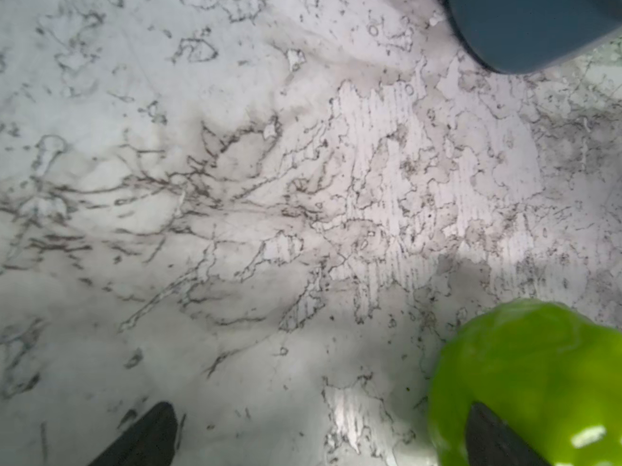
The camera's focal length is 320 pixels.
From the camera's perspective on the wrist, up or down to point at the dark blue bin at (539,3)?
Up.
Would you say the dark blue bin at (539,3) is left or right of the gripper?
Right.
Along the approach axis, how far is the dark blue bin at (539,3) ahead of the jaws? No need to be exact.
10 cm.
